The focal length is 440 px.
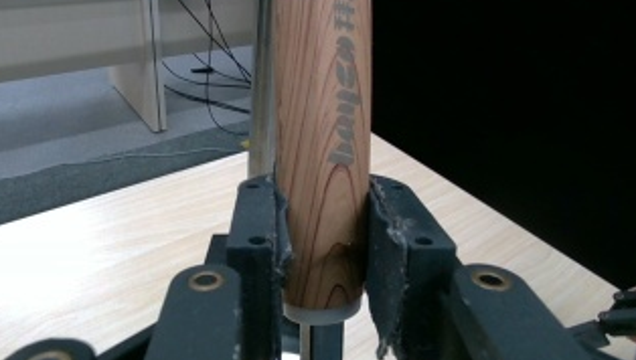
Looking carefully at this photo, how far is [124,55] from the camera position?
153.1cm

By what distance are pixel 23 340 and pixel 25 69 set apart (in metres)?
1.31

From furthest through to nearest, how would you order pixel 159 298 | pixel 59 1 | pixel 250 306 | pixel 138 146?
pixel 138 146 > pixel 59 1 > pixel 159 298 > pixel 250 306

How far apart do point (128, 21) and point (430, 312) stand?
1655 mm

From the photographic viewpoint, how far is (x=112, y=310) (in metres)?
0.40

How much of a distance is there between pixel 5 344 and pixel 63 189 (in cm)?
123.8

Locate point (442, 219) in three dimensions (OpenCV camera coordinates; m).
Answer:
(0.159, 0.051, 0.580)

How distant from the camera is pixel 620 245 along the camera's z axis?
0.96 metres

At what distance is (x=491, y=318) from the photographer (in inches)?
2.50

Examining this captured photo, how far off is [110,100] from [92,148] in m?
0.40

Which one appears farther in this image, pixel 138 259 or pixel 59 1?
pixel 59 1

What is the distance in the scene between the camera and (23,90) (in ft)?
6.26

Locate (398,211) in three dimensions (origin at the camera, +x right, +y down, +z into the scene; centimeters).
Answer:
(1.6, 0.6, 9.1)

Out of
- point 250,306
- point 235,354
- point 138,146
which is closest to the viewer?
point 235,354

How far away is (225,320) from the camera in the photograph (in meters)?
0.06

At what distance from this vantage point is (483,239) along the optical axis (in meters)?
0.56

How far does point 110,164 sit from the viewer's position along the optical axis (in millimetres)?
1574

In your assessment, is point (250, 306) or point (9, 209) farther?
point (9, 209)

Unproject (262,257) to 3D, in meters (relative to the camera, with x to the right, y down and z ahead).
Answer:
(-0.010, 0.014, 0.076)

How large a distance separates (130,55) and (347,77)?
5.452ft

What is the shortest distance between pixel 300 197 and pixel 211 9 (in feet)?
5.55

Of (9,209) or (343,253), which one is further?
(9,209)

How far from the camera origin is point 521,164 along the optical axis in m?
1.06
